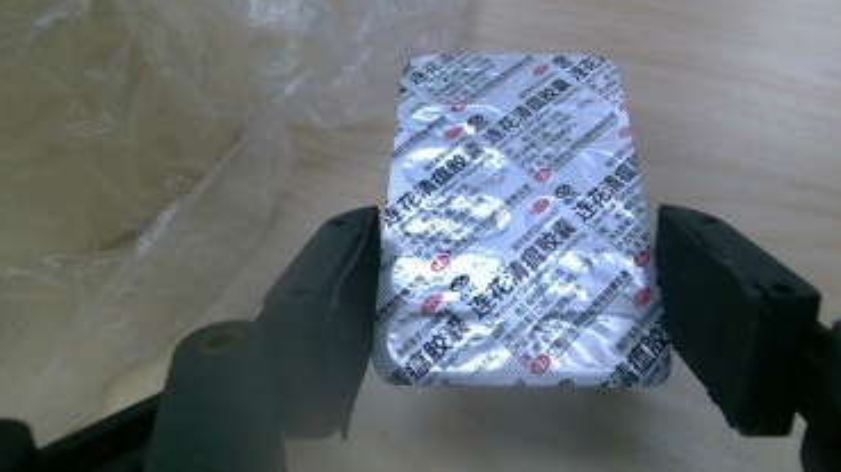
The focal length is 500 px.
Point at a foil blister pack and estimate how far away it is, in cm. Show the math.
Position in the image: (520, 302)
Endpoints: (386, 221), (648, 221)
Apparent size = 648 − 386 = 262 px
Real size ≈ 5.2 cm
Distance from the camera = focal length × real size ÷ apparent size = 500 × 5.2 ÷ 262 = 9.9 cm
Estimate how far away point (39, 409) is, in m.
0.133
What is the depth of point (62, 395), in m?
0.136
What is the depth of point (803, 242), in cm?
14.7
